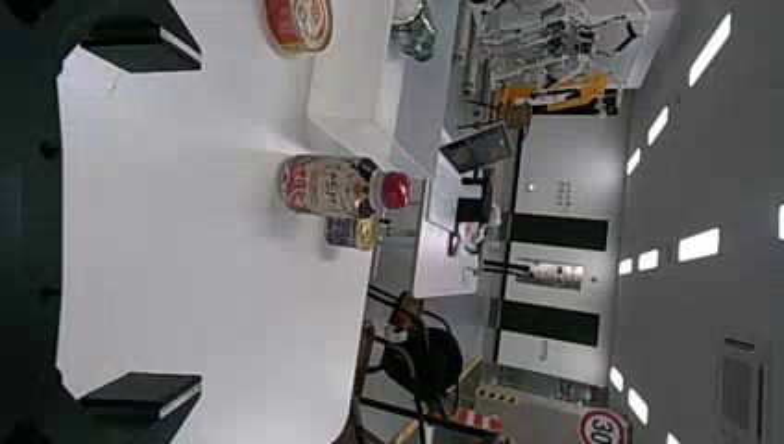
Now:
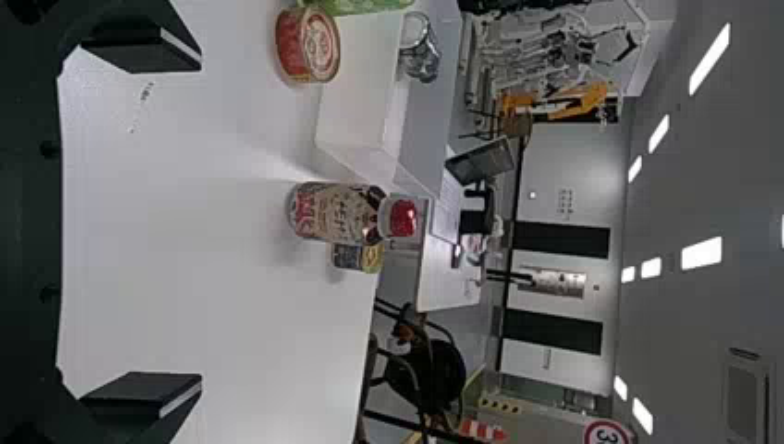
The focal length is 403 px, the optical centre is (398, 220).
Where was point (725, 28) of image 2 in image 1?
[726, 19]
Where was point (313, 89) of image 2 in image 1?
[305, 59]
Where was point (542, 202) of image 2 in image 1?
[540, 195]
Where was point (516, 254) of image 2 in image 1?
[515, 246]
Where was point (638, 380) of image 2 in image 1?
[634, 371]
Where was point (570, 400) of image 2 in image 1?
[566, 391]
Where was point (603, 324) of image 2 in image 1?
[600, 316]
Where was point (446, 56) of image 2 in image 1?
[441, 35]
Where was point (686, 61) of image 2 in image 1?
[686, 53]
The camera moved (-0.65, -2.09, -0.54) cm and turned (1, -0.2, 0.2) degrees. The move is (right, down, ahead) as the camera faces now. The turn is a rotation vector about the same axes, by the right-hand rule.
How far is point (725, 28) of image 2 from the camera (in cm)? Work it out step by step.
Same point in image 1: (726, 19)
Lens distortion: small
Corrected for the turn = (726, 19) rotated by (-1, 0.2, -0.2) degrees = (725, 26)
Shift in y = 26 − 28 = -2 px, too small to triangulate
Depth by eye ≈ 441.1 cm
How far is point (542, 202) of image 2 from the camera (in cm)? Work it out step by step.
Same point in image 1: (540, 195)
Lens distortion: small
Corrected for the turn = (540, 195) rotated by (-1, 0.2, -0.2) degrees = (541, 202)
Shift in x = 541 − 542 = -1 px, too small to triangulate
Depth by eye ≈ 774.6 cm
